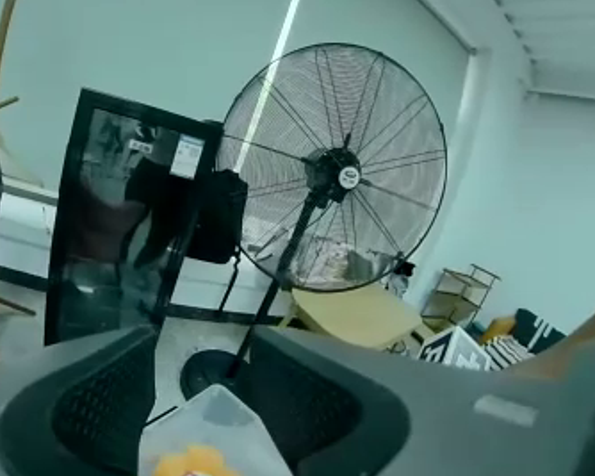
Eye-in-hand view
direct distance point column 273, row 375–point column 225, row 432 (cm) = 99.7
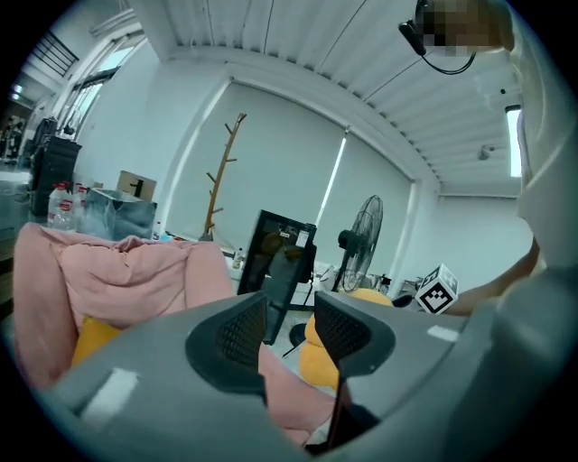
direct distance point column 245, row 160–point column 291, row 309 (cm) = 182.1
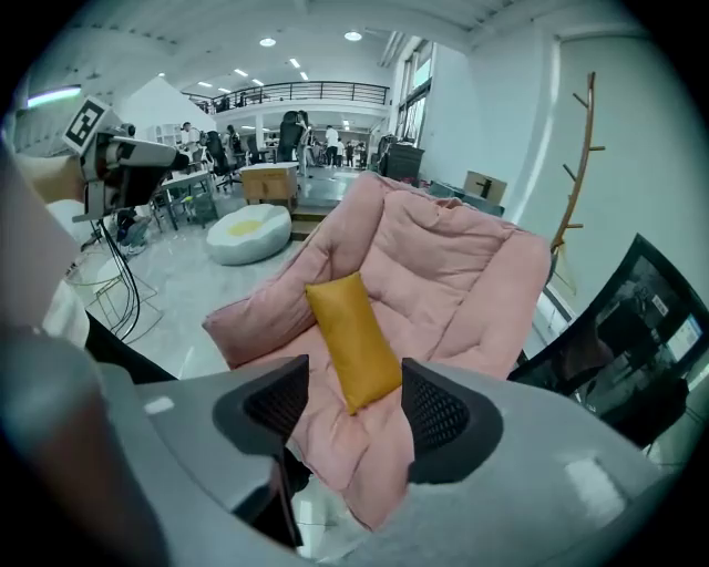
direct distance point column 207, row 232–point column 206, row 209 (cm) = 51.7
